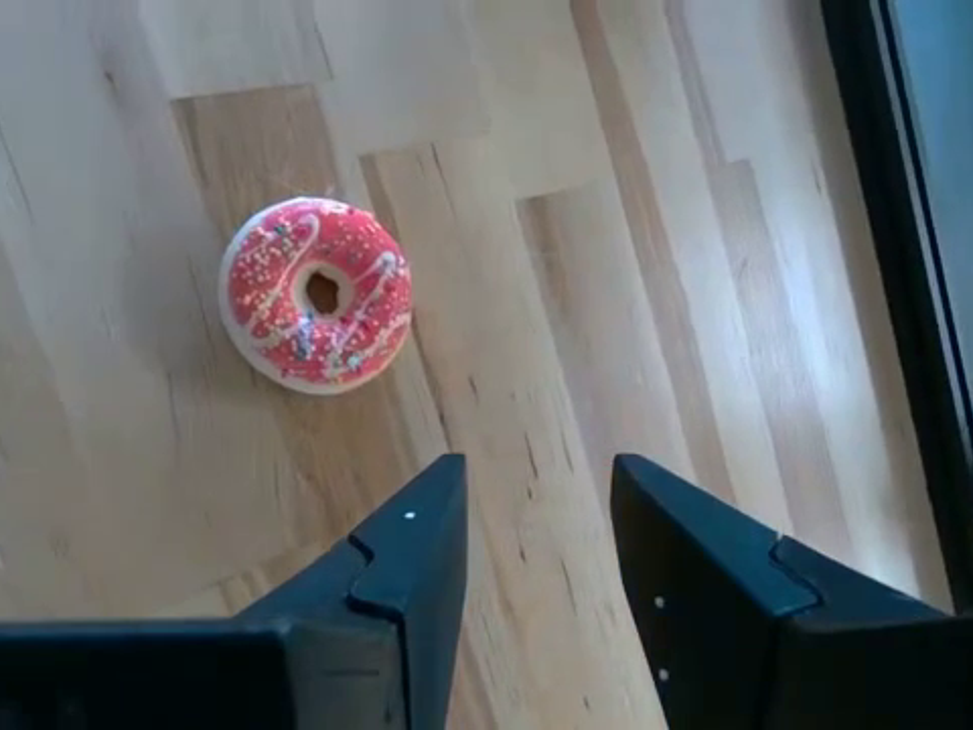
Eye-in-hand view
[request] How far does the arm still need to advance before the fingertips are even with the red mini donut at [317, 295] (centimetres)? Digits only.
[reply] 6.6
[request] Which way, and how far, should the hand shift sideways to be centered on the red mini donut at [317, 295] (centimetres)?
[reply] left: 5.3
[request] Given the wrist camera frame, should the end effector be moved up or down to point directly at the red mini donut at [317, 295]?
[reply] up
